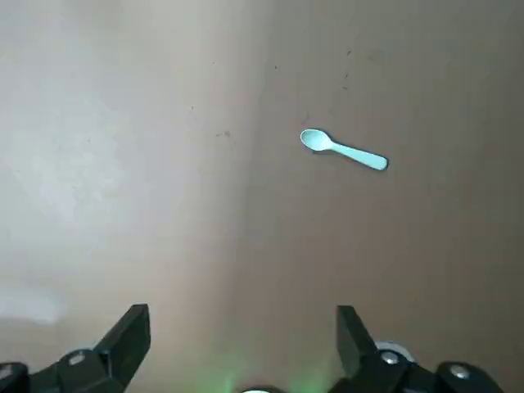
What tool-frame translation puts the tip on the spoon (mm)? A rough figure will do.
right: 146; up: 89; forward: 401
